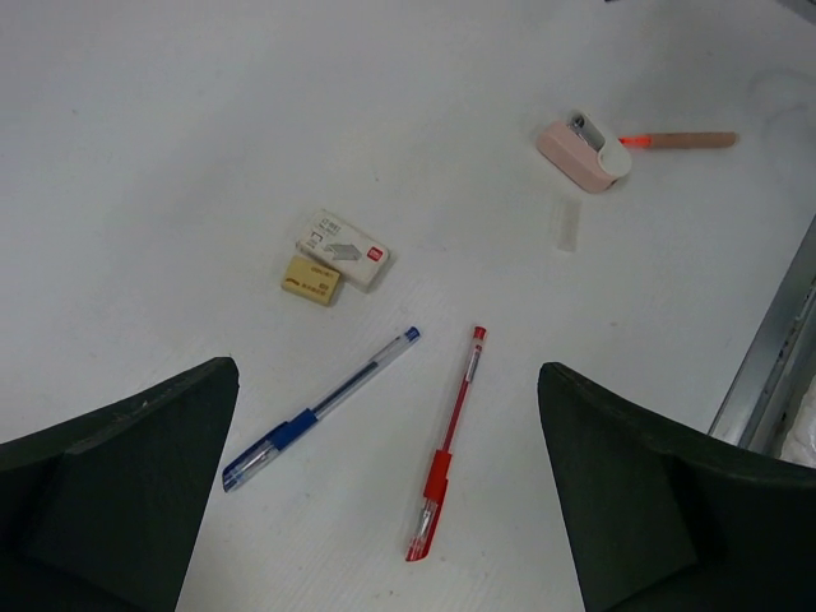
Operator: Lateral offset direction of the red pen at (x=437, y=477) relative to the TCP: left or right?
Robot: Right.
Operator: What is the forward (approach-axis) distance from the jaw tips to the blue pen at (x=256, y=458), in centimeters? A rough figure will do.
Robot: 4 cm.
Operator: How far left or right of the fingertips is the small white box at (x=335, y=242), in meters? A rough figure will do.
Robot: Left by 0.04 m.
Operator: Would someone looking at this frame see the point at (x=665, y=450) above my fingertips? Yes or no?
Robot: No.
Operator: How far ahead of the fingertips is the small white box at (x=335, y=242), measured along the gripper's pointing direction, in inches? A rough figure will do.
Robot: 6 in.
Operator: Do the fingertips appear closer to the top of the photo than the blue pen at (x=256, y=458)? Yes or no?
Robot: Yes.
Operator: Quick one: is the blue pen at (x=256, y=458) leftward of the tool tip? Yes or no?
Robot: Yes.
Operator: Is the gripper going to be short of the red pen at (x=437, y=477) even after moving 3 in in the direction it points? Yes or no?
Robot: No.
